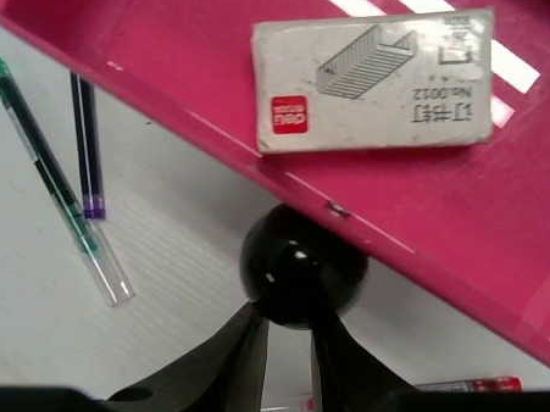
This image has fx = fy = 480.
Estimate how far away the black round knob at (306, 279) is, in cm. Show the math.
Actual span ~ 3.2 cm
Endpoints: (244, 242), (349, 305)
Span in the image = sqrt((349 - 244)**2 + (305 - 242)**2) = 122 px
Distance = focal length * actual span / span in the image = 480 * 3.2 / 122 = 12.6 cm
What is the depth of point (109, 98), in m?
0.248
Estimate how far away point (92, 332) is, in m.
0.257
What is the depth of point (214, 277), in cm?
25.4
